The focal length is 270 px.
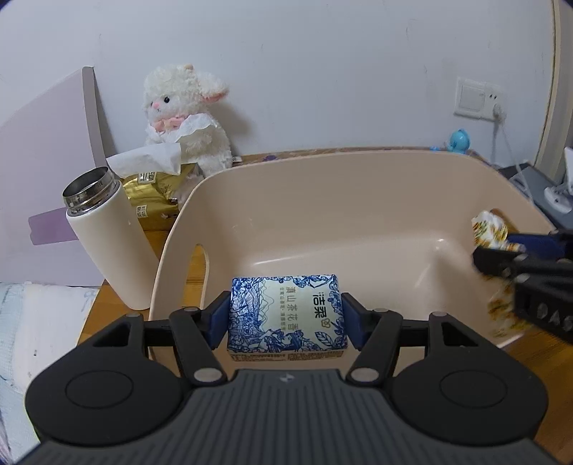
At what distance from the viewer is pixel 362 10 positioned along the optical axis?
35.5 centimetres

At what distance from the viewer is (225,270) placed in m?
0.264

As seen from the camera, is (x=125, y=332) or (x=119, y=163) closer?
(x=125, y=332)

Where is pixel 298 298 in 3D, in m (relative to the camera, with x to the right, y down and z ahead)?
(0.006, 0.035, 0.139)

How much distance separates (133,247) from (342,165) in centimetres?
21.8

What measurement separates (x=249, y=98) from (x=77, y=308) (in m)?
0.702

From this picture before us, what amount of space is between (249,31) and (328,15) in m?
0.150

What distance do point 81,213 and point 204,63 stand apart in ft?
1.279

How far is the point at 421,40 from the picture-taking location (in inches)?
15.14

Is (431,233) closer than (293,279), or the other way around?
(293,279)

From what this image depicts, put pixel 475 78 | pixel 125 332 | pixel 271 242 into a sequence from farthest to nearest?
pixel 475 78
pixel 271 242
pixel 125 332

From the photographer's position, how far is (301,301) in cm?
13.7

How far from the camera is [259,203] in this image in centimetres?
26.3

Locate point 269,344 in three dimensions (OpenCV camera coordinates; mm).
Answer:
(-9, 55, 124)

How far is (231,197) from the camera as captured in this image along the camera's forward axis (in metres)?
0.251

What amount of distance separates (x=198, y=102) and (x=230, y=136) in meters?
0.138

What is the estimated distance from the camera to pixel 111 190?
0.196m

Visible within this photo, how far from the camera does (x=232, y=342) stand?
0.125 m

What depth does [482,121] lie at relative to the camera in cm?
48.8

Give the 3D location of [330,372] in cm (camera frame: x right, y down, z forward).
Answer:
(1.1, 3.6, 6.2)

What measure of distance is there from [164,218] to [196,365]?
33.3cm

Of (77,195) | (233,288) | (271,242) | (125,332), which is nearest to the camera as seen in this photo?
(125,332)

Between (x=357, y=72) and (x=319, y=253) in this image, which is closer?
(x=319, y=253)
